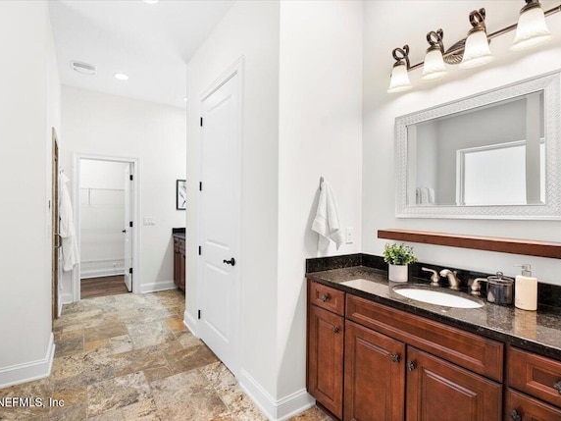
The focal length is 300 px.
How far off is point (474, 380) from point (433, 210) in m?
1.01

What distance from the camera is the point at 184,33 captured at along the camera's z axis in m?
2.90

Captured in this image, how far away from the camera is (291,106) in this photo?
196 centimetres

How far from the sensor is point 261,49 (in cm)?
207

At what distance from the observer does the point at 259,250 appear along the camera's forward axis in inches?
82.2

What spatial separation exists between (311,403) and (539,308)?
57.0 inches

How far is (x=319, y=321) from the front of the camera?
1.96 m

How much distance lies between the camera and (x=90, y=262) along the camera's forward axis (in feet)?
18.8

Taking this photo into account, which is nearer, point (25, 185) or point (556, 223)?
point (556, 223)

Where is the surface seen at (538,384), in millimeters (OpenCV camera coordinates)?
(875, 589, 1057)

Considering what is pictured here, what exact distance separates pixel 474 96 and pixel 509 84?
0.55 feet

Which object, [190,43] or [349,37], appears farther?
[190,43]

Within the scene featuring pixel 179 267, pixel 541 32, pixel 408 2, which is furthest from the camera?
pixel 179 267

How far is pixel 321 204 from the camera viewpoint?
2017 mm

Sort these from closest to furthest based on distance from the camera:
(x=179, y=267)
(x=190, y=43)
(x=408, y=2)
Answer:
(x=408, y=2), (x=190, y=43), (x=179, y=267)

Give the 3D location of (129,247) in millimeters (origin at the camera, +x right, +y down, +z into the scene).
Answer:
(-2481, 613, 4881)

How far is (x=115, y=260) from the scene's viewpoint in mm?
5998

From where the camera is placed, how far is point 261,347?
2065 mm

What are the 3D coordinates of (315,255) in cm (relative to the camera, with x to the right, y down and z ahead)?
(24, 31, 209)

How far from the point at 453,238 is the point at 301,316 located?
104 centimetres

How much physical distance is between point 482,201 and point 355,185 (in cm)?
83

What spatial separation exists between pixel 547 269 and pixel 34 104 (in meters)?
3.50

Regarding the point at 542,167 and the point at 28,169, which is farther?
the point at 28,169
